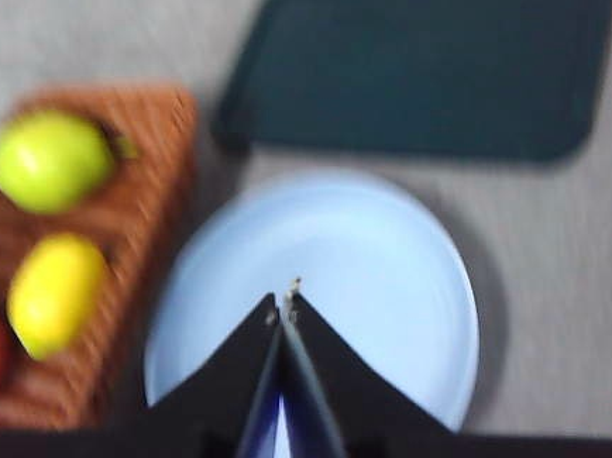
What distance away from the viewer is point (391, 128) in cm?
40.2

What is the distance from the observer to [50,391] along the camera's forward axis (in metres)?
0.428

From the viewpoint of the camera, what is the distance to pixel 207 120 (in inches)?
18.95

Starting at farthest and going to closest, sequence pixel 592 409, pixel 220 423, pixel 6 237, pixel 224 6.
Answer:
pixel 224 6
pixel 6 237
pixel 592 409
pixel 220 423

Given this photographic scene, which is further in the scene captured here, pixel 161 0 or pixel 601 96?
pixel 161 0

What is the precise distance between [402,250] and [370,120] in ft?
0.305

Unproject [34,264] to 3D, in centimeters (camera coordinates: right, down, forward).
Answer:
(-17.9, 2.3, 41.7)

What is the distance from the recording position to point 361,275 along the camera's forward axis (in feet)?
1.254

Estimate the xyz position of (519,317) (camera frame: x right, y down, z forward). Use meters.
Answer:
(0.109, 0.045, 0.334)

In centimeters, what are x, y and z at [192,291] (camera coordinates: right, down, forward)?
(-7.4, 4.0, 41.6)

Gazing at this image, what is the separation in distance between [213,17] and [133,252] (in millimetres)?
246

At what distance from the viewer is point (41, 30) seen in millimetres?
651

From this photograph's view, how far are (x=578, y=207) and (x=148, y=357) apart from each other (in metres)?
0.267

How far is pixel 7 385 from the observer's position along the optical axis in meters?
0.444

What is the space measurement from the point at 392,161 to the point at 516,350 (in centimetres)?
13.5

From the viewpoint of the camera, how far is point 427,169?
0.387m

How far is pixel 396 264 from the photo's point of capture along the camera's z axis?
373mm

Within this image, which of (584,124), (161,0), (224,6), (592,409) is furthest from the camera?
(161,0)

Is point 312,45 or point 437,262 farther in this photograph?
point 312,45

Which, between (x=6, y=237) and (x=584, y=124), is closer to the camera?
(x=584, y=124)

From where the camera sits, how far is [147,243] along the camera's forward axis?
1.275 ft

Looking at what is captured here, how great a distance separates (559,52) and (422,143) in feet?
0.303

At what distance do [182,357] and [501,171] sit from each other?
0.225 metres
